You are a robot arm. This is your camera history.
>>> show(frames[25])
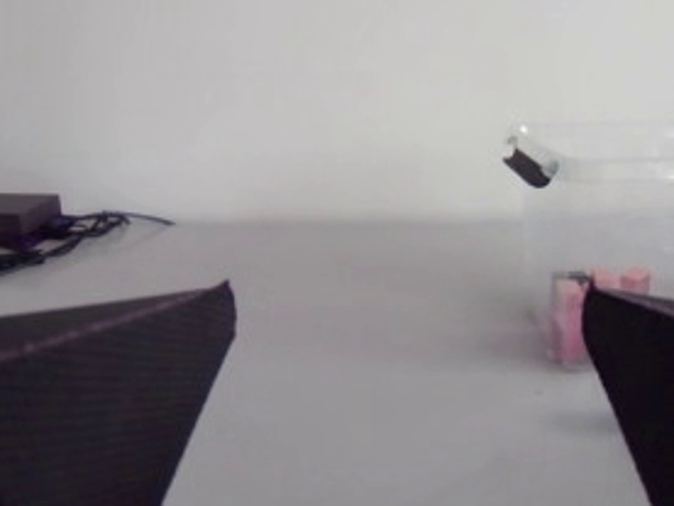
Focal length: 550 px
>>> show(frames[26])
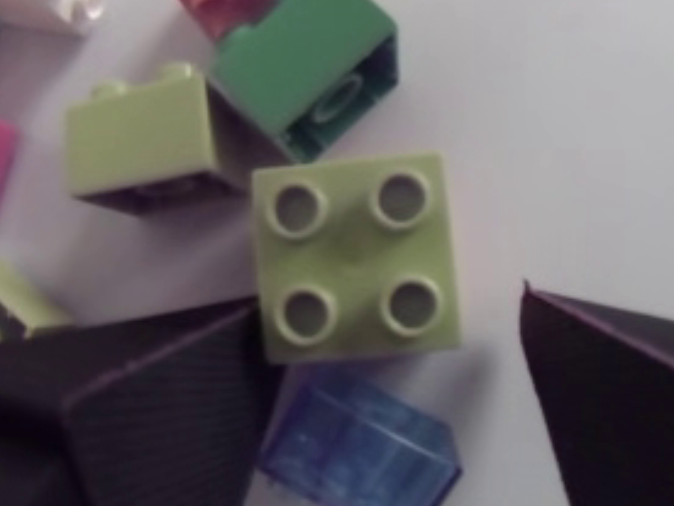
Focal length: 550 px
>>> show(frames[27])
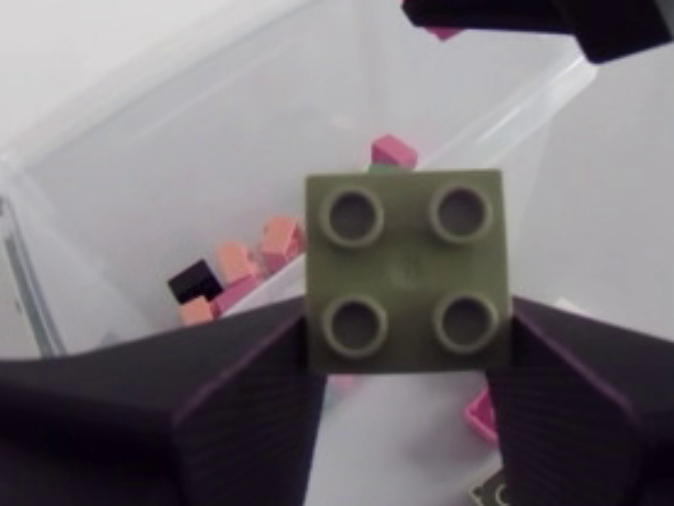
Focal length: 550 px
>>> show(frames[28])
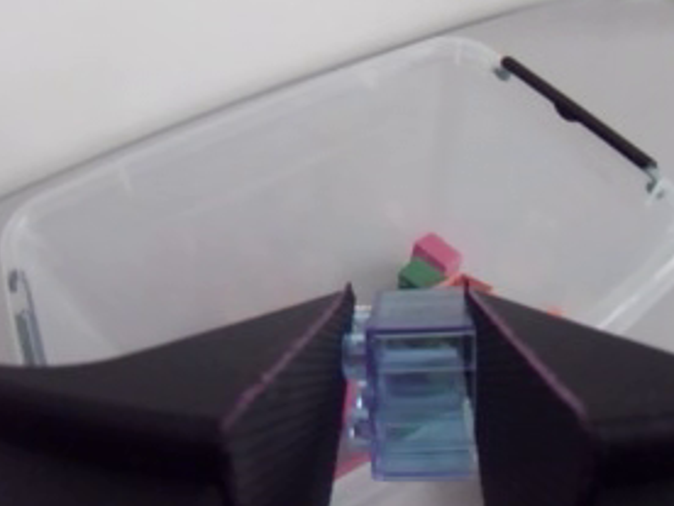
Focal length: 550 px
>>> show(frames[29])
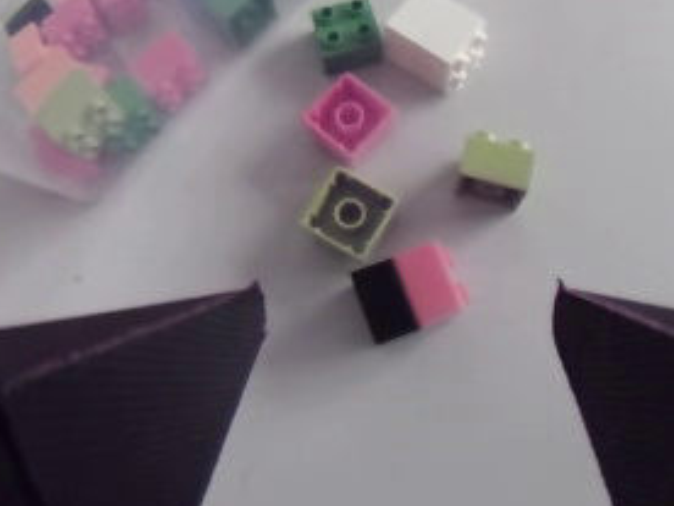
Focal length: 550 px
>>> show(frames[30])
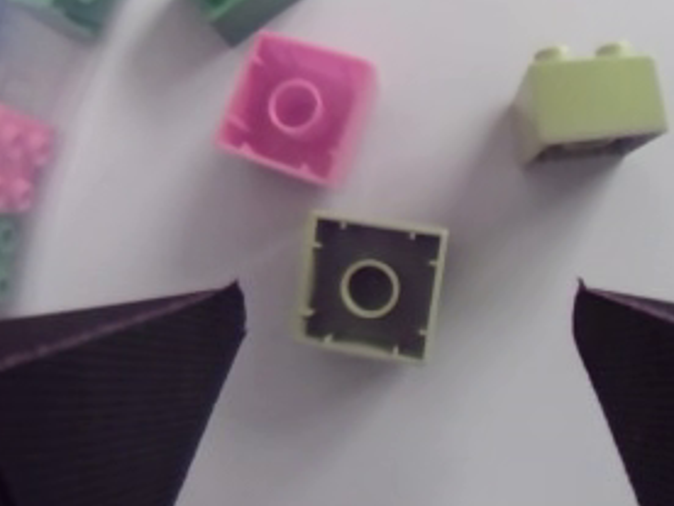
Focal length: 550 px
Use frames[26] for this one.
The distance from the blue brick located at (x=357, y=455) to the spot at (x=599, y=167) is 8.3 cm.
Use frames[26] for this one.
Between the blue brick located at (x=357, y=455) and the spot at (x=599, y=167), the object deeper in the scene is the spot at (x=599, y=167).
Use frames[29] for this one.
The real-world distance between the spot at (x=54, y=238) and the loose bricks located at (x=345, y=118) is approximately 17.3 cm.
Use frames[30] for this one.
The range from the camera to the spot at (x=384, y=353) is 12.6 cm.
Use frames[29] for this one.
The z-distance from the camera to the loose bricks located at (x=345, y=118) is 25.6 cm.
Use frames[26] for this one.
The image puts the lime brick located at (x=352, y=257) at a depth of 8.2 cm.
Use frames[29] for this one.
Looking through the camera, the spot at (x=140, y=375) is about 7.0 cm away.
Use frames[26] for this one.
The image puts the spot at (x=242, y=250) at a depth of 12.7 cm.
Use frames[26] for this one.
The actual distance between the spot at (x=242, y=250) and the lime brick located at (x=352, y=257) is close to 5.1 cm.
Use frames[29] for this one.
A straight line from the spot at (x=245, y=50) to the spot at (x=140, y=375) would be 24.7 cm long.
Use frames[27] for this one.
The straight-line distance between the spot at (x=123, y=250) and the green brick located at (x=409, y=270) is 30.0 cm.
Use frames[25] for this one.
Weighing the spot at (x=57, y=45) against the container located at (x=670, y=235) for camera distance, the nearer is the container located at (x=670, y=235).
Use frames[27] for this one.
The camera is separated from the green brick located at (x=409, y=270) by 7.9 cm.
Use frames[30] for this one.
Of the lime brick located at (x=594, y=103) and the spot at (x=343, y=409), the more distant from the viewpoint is the spot at (x=343, y=409).
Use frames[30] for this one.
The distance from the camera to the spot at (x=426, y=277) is 12.6 cm.
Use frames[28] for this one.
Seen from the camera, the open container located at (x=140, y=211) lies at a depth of 26.6 cm.
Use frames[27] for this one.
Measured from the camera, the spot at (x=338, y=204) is 8.1 cm away.
